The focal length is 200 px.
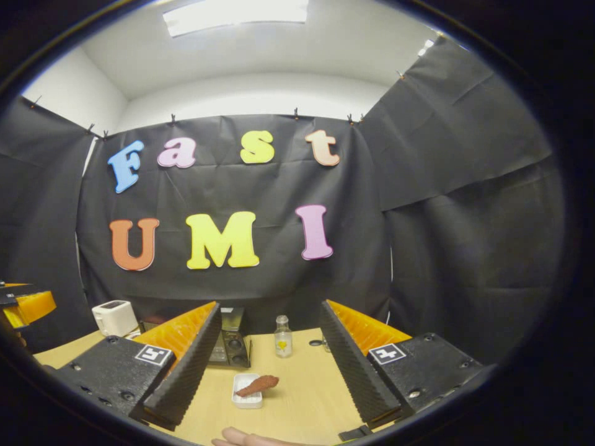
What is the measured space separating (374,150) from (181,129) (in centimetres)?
127.0

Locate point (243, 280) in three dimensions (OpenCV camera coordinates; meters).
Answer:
(-0.257, 0.321, 0.922)

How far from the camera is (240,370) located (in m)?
0.458

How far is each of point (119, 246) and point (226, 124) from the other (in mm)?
1091

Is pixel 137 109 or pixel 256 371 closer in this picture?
pixel 256 371

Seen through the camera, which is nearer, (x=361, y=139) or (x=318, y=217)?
(x=318, y=217)

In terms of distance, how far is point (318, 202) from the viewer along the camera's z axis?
1.088 metres

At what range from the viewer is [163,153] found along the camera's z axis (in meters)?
0.933

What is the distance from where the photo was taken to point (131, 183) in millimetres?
840

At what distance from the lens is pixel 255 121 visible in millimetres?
1156

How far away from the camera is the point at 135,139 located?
34.82 inches

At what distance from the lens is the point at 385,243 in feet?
3.535

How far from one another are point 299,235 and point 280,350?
2.076 ft

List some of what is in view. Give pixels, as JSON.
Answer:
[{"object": "small white dish", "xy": [248, 399]}, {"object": "small glass bottle", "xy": [282, 336]}]

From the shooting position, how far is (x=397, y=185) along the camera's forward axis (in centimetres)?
99.9

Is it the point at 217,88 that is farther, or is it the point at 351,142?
the point at 217,88

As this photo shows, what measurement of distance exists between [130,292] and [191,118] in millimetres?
1328

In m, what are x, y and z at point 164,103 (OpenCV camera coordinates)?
(-1.374, -1.537, 1.428)
